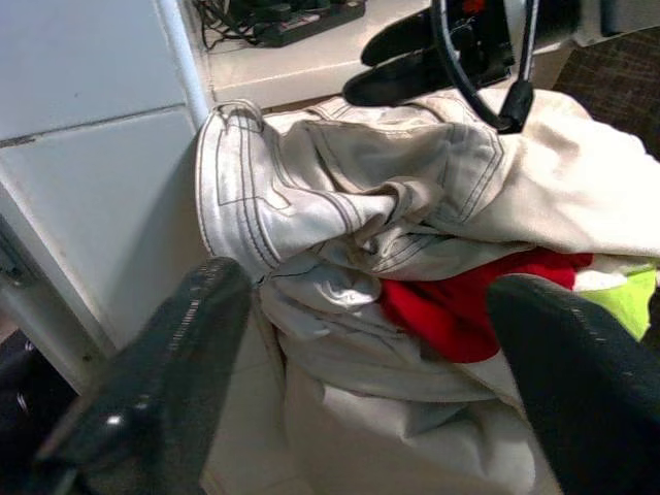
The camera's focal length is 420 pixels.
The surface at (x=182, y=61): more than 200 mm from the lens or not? yep
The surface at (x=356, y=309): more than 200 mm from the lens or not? yep
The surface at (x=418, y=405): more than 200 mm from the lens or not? yep
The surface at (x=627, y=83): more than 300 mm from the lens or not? yep
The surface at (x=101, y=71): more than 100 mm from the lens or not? yep
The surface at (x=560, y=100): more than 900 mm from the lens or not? nope
